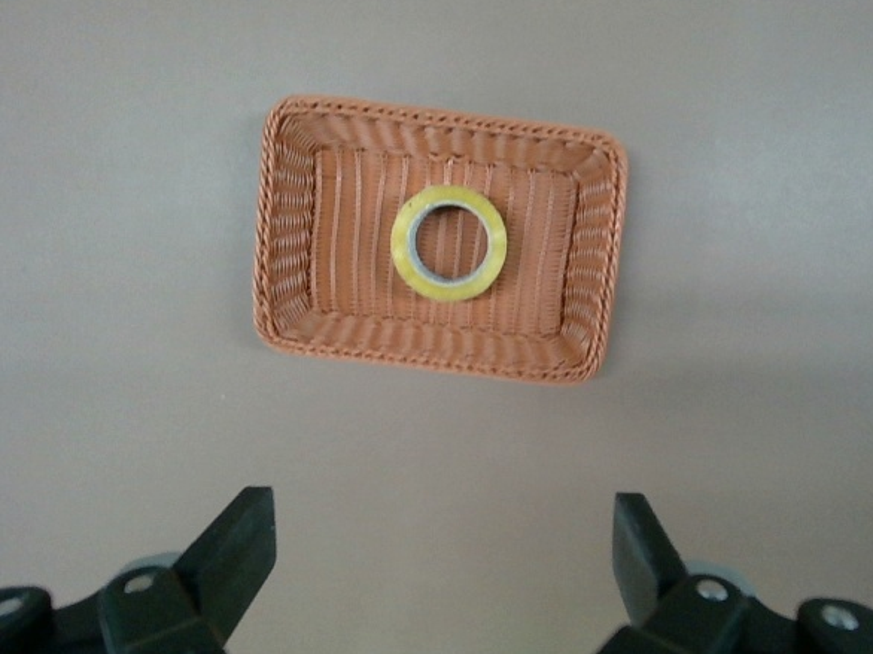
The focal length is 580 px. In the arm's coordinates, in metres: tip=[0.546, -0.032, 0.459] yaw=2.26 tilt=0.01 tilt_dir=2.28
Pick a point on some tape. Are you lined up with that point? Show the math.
Tape: pixel (438, 288)
Spot straight below the gripper: (469, 326)
Error right in the image ~ -0.028 m
Error up in the image ~ 0.044 m
Image right, in the arm's axes = (cos(yaw), sin(yaw)) = (cos(2.26), sin(2.26)) = (-0.636, 0.772)
Image up, in the arm's axes = (-sin(yaw), cos(yaw)) = (-0.772, -0.636)
Move = error right * image right + error up * image up = -0.028 * (-0.636, 0.772) + 0.044 * (-0.772, -0.636) = (-0.016, -0.050) m
Target = tip + move = (0.546, -0.032) + (-0.016, -0.050) = (0.530, -0.082) m
Length of the move = sqrt((-0.016)**2 + (-0.050)**2) = 0.052 m
Lined up (within 0.02 m)? 0.052 >= 0.02, so no
